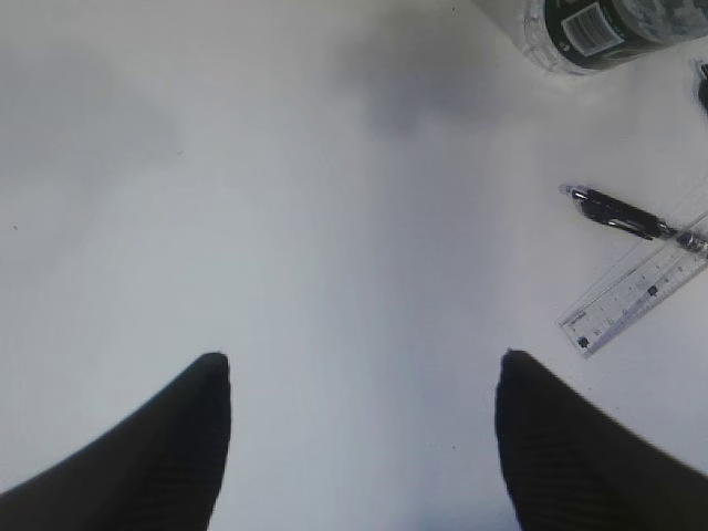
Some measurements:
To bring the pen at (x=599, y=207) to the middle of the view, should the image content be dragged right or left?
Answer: left
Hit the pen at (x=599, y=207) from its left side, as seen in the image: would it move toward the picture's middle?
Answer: no
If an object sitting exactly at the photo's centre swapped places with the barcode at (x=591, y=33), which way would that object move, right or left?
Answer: right
